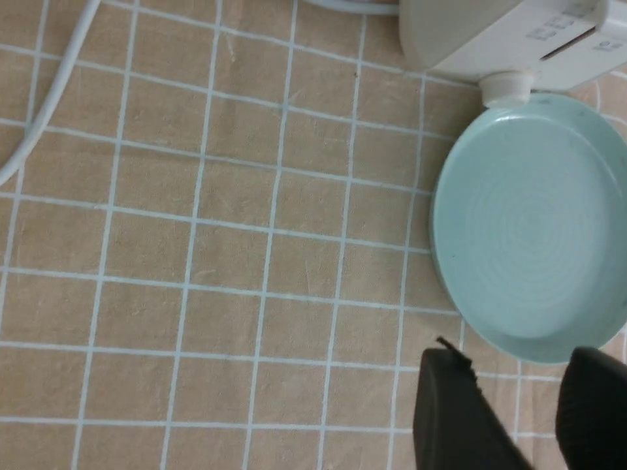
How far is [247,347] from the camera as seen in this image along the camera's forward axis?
13.94 inches

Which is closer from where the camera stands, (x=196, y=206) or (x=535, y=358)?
(x=196, y=206)

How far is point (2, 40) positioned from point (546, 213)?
1.234ft

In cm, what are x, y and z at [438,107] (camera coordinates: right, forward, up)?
(8.7, 42.0, 8.9)

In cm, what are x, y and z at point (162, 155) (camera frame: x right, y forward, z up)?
(-8.8, 34.1, 4.7)

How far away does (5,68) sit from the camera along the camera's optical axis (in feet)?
1.016

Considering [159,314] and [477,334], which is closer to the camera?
[159,314]

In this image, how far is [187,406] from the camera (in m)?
0.337

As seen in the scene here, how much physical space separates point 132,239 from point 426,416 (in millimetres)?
261

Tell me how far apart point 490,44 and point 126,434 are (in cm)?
29.8

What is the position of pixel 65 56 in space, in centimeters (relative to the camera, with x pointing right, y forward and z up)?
(-13.7, 32.3, 9.9)

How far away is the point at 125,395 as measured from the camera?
0.323 meters

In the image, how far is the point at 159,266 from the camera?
33.6cm

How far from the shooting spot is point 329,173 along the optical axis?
385 millimetres

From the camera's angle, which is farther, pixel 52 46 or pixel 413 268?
pixel 413 268

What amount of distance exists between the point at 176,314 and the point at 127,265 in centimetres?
4.0

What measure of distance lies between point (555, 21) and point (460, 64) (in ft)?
0.237

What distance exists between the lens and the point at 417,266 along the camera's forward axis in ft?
1.336

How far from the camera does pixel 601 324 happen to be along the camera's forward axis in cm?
44.5

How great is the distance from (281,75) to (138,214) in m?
0.127

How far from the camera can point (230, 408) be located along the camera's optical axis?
34.7cm
